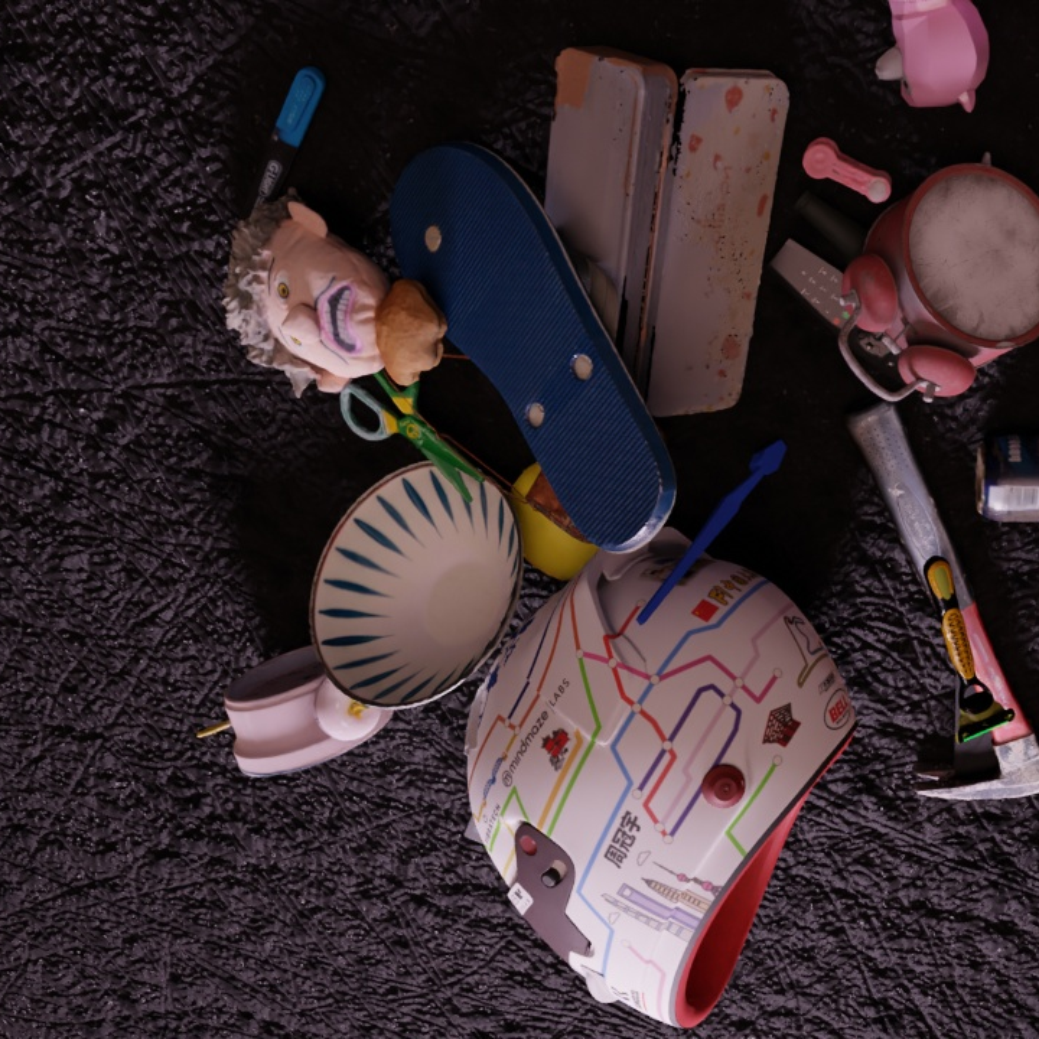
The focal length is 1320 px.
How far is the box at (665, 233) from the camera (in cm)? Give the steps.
Edge pixels: (703, 69), (656, 416)
Real size parallel to the image plane ≈ 21.7 cm
Apparent size = √((703 - 656)² + (416 - 69)²) = 350 px
Depth = focal length × real size / apparent size = 1320 × 21.7 / 350 = 81.8 cm
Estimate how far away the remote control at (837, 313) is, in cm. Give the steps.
Edge pixels: (784, 242), (899, 390)
Real size parallel to the image plane ≈ 11.9 cm
Apparent size = √((899 - 784)² + (390 - 242)²) = 187 px
Depth = focal length × real size / apparent size = 1320 × 11.9 / 187 = 84.0 cm
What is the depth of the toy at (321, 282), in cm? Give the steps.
Edge pixels: (234, 229), (434, 368)
Real size parallel to the image plane ≈ 15.2 cm
Apparent size = √((434 - 234)² + (368 - 229)²) = 244 px
Depth = focal length × real size / apparent size = 1320 × 15.2 / 244 = 82.2 cm
